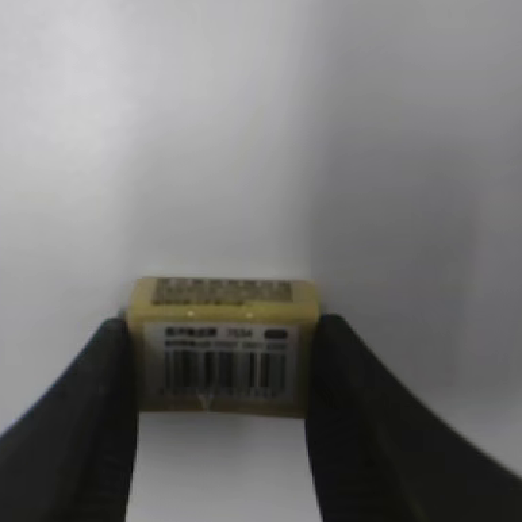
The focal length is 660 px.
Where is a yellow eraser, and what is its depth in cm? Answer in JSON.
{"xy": [221, 345], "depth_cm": 10.7}
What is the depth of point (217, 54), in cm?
10.4
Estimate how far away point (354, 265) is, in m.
0.117
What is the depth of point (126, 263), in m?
0.117
